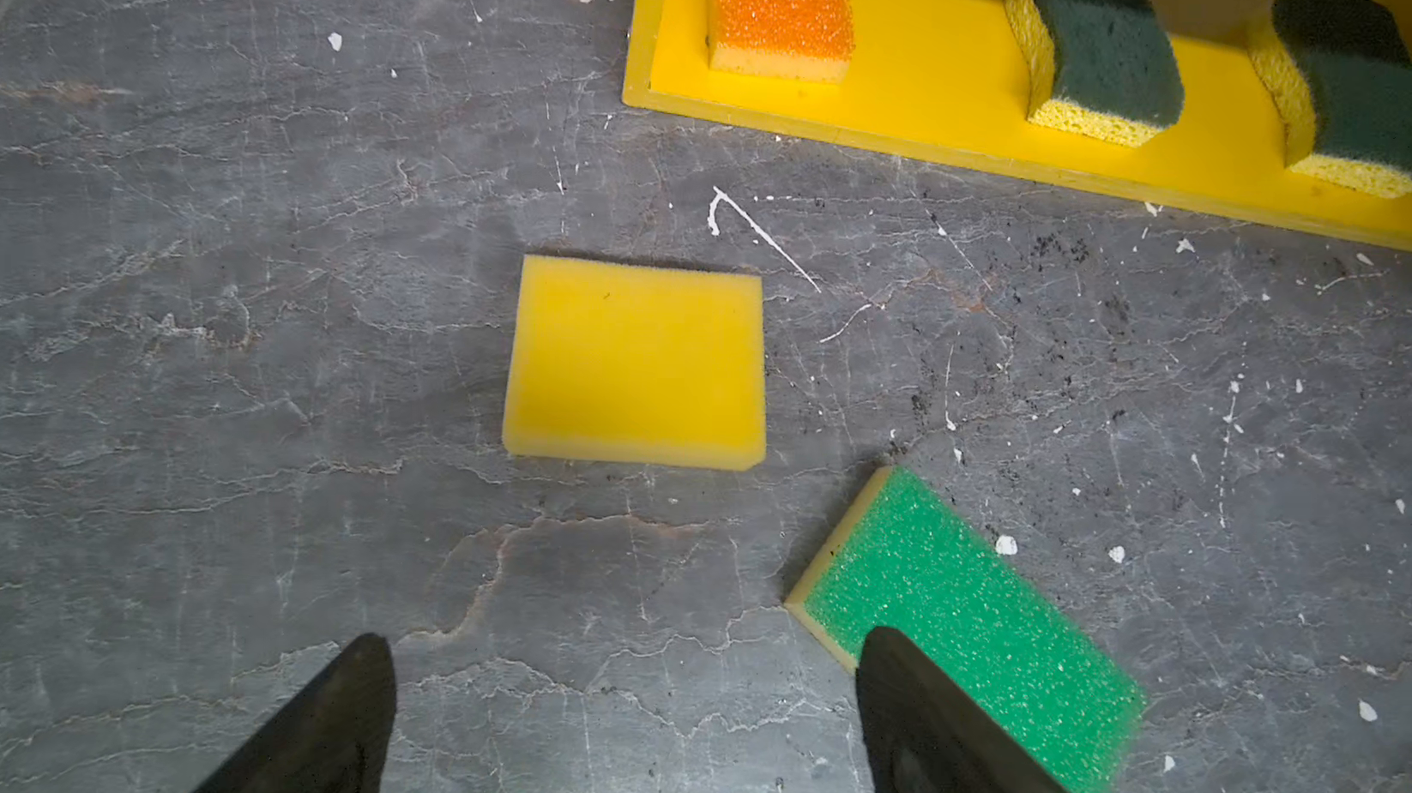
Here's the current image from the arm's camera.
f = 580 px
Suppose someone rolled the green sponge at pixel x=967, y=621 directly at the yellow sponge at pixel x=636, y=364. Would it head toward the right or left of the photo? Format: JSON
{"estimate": "left"}

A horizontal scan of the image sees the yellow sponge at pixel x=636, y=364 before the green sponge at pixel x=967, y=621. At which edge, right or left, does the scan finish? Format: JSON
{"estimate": "right"}

